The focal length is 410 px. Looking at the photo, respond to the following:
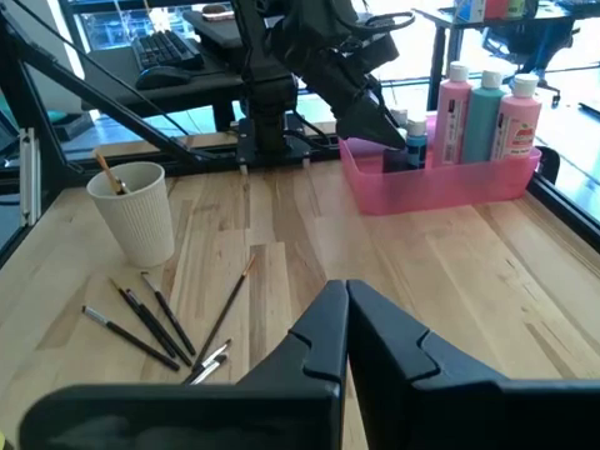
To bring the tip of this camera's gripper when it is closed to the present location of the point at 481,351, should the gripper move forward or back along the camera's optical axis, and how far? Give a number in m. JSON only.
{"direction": "forward", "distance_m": 0.253}

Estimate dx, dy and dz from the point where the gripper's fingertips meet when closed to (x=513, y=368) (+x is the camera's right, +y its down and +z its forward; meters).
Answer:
(0.172, 0.106, 0.237)

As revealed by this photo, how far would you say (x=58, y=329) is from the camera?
0.425 metres

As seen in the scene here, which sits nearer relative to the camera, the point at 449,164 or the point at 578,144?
the point at 449,164

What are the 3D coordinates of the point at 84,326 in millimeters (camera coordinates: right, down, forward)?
(-223, 105, 425)

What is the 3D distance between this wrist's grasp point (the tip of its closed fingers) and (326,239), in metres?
0.411

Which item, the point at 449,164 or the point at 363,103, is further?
the point at 449,164

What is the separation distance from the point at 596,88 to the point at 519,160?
355.8cm

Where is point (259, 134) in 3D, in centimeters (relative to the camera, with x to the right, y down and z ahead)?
(-6.7, -15.1, 67.9)

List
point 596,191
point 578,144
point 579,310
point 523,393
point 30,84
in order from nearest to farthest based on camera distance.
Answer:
1. point 523,393
2. point 579,310
3. point 30,84
4. point 596,191
5. point 578,144

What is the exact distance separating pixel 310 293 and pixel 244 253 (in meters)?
0.111

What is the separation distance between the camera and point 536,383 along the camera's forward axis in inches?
1.37

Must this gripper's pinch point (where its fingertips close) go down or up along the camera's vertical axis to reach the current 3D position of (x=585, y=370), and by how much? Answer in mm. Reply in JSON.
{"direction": "down", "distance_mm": 107}

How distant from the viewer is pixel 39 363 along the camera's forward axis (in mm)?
390

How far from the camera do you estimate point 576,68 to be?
11.621 ft

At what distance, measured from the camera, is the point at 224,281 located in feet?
1.529

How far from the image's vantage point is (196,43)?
112.9 cm

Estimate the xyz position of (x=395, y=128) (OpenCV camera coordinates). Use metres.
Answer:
(0.130, -0.131, 0.545)

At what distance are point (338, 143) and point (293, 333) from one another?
2.231 ft

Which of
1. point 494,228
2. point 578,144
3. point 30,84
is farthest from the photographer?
point 578,144

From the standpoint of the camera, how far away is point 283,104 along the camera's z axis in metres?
0.647

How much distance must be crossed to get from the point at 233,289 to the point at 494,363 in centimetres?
27.2

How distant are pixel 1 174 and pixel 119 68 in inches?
18.85

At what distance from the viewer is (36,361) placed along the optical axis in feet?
1.286

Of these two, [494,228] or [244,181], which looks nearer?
[494,228]

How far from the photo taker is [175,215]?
0.591 meters

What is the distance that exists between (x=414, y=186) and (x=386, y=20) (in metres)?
0.202
